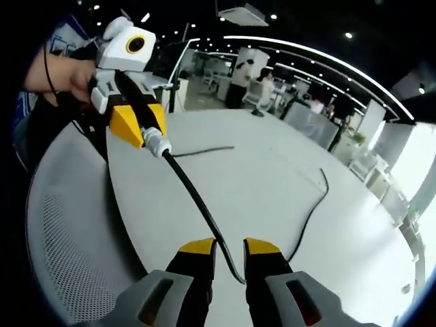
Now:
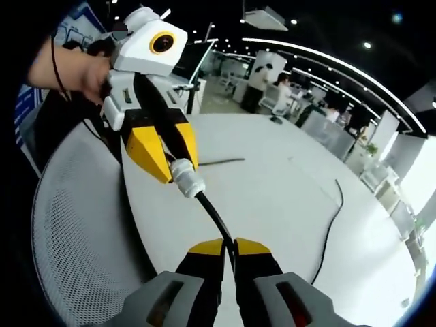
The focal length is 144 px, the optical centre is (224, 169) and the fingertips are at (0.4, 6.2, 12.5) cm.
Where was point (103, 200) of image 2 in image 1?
[92, 195]
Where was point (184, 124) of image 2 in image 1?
[155, 104]
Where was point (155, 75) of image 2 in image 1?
[131, 71]
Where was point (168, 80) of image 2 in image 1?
[142, 75]
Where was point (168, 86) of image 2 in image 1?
[142, 78]
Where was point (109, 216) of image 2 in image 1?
[98, 214]
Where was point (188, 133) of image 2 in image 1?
[157, 110]
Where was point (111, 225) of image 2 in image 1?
[100, 222]
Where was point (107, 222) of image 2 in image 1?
[96, 219]
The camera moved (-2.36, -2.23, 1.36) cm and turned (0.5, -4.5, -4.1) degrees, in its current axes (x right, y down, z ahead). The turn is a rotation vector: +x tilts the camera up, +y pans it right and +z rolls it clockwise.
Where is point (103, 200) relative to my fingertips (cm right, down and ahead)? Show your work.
In image 1: (92, 195)
Lens distortion: too large to triangulate
Estimated depth ≈ 21.1 cm
Right of the camera ≈ -24.4 cm
Down from the camera ≈ 6.3 cm
From the fingertips = (right, down, depth) - fingertips = (-24.4, 6.3, 21.1) - (0.4, 6.2, 12.5) = (-24.8, 0.1, 8.6) cm
Would the fingertips close on that exact spot? no
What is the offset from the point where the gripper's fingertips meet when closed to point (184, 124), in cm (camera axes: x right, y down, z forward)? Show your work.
In image 1: (155, 104)
Lens distortion: too large to triangulate
Estimated depth ≈ 13.3 cm
Right of the camera ≈ -3.9 cm
Down from the camera ≈ -4.4 cm
From the fingertips = (right, down, depth) - fingertips = (-3.9, -4.4, 13.3) - (0.4, 6.2, 12.5) = (-4.3, -10.6, 0.8) cm
Would the fingertips close on that exact spot? no
